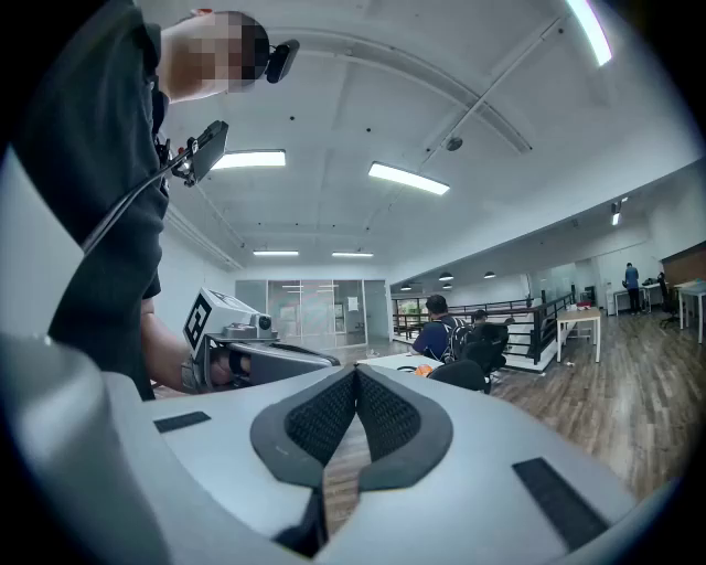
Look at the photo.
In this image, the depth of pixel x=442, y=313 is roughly 1.57 metres.
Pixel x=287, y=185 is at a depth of 2.90 metres.
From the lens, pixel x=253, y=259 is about 4.89 metres away.
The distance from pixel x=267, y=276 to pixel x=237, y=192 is 2.76 metres.
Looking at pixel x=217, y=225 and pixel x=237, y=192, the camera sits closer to pixel x=237, y=192.
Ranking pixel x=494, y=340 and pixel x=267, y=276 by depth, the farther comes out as pixel x=267, y=276.
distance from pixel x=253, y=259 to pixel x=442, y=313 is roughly 5.50 metres
